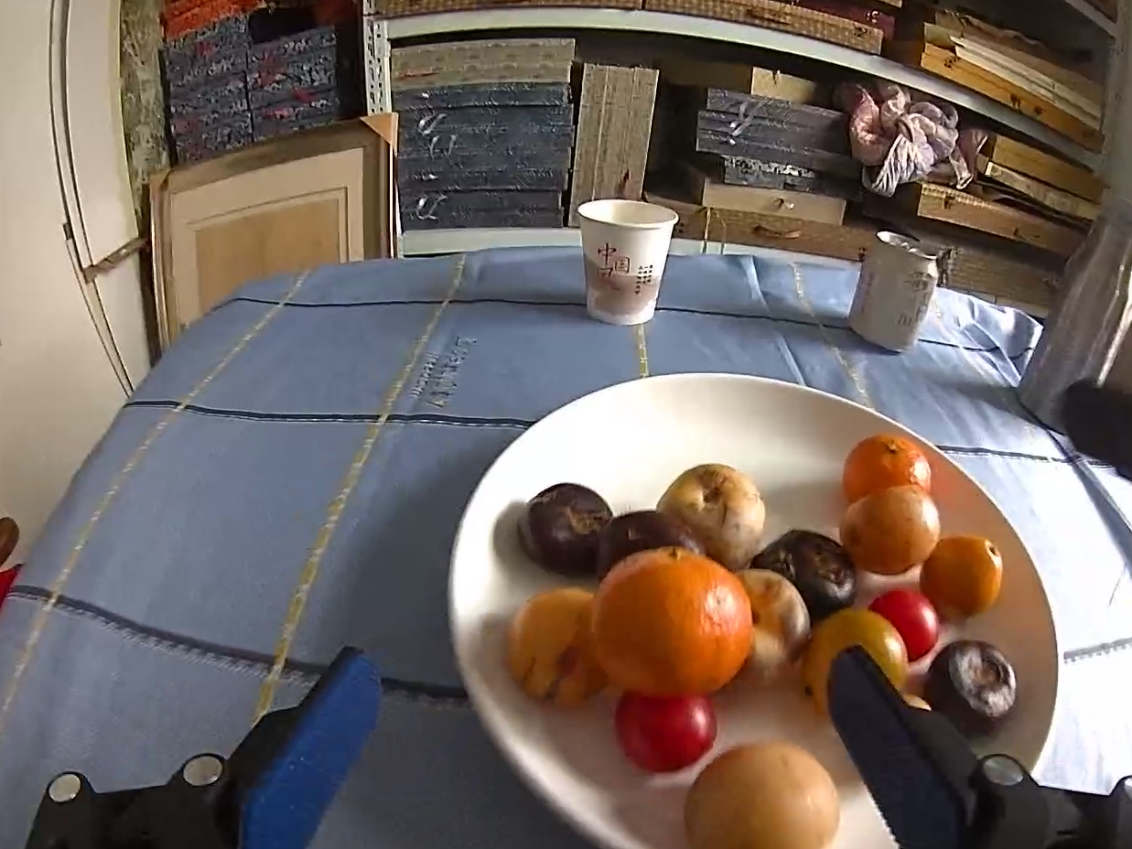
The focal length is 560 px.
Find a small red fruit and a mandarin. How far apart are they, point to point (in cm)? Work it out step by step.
Small red fruit: pixel (658, 732), depth ≈ 15.6 cm
Mandarin: pixel (668, 620), depth ≈ 14.2 cm
Gap across the image ≈ 3.8 cm
Depth gap = 15.6 − 14.2 = 1.4 cm
Distance = √(gap across the image² + depth gap²) = √(3.8² + 1.4²) = 4.0 cm
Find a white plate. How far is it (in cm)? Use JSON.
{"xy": [628, 438], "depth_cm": 27.6}
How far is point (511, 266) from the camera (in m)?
0.472
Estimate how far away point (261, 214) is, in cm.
94.5
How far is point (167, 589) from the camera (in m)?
0.210
